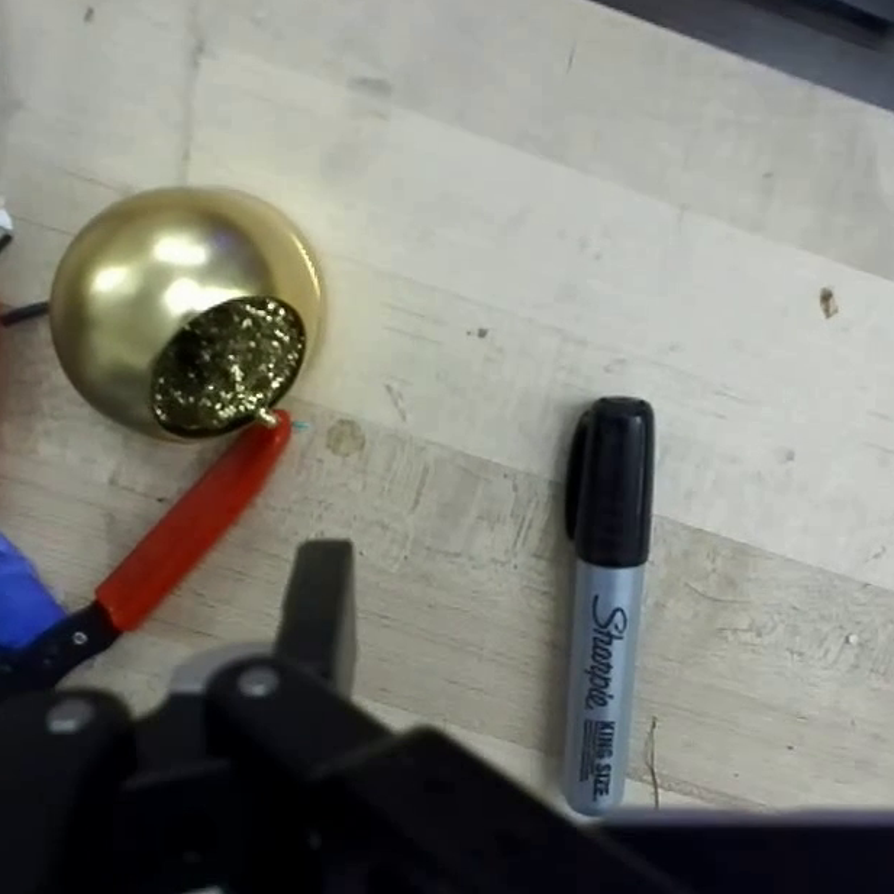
One person says the marker at pixel column 615, row 436 is left of the glossy gold domed tip cleaner at pixel column 189, row 277 in the camera view; another says right. Which word did the correct person use: right or left?

right

Which way should a wrist camera swing, left or right, to re-center its view from the glossy gold domed tip cleaner at pixel column 189, row 277 to the marker at pixel column 615, row 436?

right

